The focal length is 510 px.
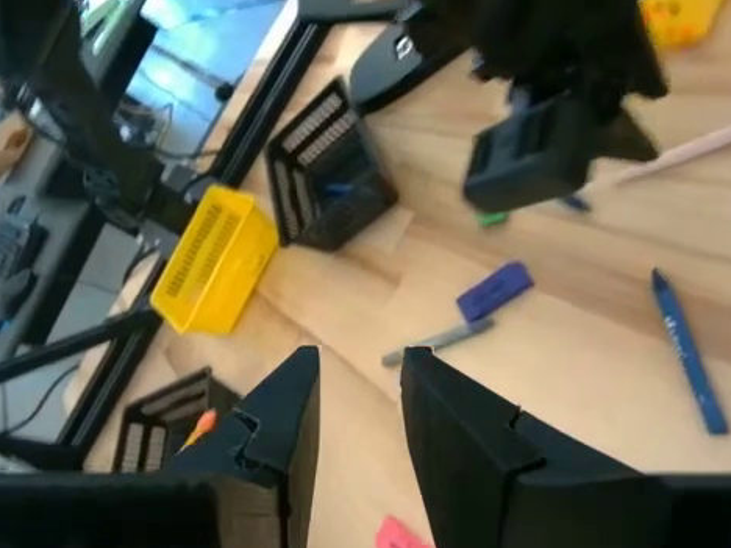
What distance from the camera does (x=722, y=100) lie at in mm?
311

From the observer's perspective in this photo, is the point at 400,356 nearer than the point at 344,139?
Yes

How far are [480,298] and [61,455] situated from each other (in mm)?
591

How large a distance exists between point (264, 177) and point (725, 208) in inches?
18.70

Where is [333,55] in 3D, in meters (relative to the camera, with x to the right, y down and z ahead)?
(-0.041, -0.274, 0.637)

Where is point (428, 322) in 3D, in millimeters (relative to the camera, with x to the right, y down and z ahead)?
(45, 36, 378)

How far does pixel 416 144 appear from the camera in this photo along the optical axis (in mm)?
467

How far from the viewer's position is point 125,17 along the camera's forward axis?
943 millimetres

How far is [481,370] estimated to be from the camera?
13.21 inches

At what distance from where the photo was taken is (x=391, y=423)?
363 mm

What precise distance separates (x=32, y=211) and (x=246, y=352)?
891mm

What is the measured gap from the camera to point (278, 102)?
663mm

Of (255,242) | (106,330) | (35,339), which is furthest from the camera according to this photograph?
(35,339)

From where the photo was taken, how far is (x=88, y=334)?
597mm

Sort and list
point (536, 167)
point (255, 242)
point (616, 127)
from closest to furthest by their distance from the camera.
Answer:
point (536, 167) → point (616, 127) → point (255, 242)

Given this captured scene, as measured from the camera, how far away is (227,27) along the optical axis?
370.7 cm

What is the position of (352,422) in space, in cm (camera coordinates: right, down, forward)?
(-1.1, 11.3, 38.5)

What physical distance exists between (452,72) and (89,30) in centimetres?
87.3

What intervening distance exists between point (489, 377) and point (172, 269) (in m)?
0.397

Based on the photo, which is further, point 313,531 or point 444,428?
point 313,531

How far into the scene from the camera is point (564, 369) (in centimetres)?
30.3

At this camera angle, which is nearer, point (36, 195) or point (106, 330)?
point (106, 330)

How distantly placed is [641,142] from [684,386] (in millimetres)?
123
